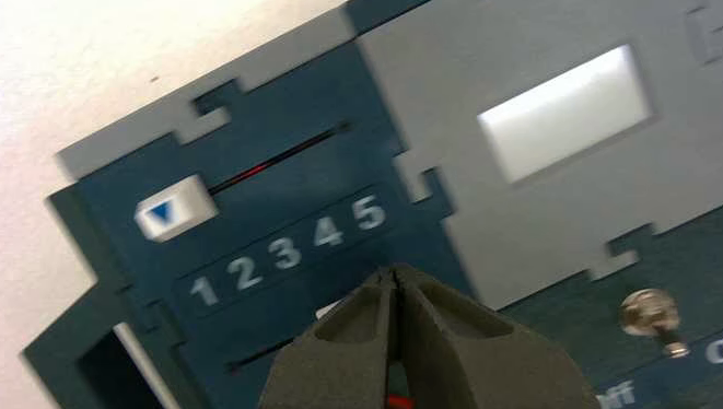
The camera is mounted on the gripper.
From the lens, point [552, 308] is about 6.3 inches away.
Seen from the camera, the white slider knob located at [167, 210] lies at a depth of 5.4 inches.
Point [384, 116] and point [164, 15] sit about 5.6 inches from each other.
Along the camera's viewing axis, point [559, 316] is 6.3 inches out.
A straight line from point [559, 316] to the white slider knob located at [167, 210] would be 5.2 inches long.
